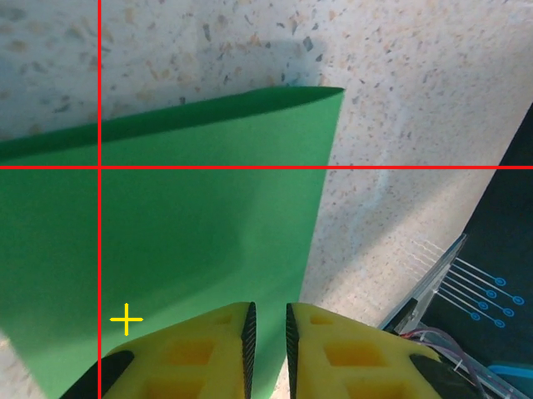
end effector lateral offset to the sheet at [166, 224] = 2.7 cm left.
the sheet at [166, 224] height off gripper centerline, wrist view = 2.9 cm up.
